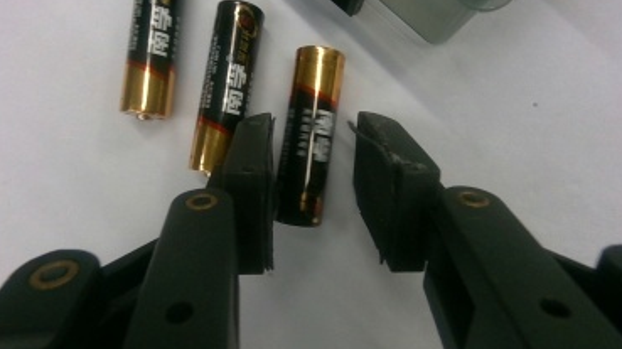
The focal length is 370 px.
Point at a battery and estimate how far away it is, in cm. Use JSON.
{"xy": [147, 91], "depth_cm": 10.3}
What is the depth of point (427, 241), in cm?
7.4
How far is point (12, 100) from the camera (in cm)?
11.9
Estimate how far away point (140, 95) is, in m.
0.103
